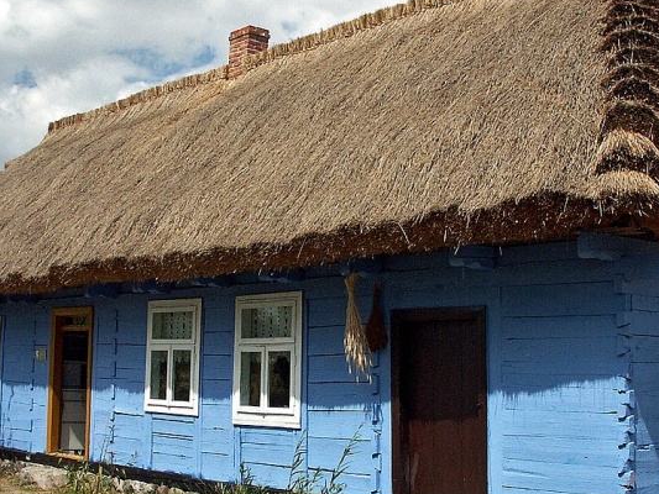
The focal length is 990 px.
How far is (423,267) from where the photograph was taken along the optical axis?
8.41 m

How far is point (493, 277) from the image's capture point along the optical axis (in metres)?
7.91

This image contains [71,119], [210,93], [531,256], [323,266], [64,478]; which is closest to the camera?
[531,256]

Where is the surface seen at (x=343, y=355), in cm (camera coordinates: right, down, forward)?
(12, 96, 896)

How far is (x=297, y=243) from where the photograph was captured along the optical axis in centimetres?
831

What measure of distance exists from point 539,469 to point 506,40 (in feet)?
13.3

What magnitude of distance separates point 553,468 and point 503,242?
172 cm

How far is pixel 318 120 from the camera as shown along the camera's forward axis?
10320 millimetres

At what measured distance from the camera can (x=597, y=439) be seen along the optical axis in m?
7.17

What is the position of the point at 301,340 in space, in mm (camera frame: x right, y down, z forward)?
(-264, 867, 9352)

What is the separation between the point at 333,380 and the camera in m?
9.02

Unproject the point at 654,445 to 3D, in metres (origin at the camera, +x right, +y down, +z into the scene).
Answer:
(2.37, 1.44, 7.28)

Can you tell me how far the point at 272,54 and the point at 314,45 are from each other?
92 cm

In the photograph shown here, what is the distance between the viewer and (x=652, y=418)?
7.30m

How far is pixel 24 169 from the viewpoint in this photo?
653 inches

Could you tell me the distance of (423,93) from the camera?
30.6 ft

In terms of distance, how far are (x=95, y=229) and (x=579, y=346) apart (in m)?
5.97

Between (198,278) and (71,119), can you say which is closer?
(198,278)

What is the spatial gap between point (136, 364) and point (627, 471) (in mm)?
6130

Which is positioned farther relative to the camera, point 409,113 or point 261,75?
point 261,75

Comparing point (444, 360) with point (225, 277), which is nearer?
point (444, 360)

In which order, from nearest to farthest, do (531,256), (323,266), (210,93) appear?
(531,256) → (323,266) → (210,93)

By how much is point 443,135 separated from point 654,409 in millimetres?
2723
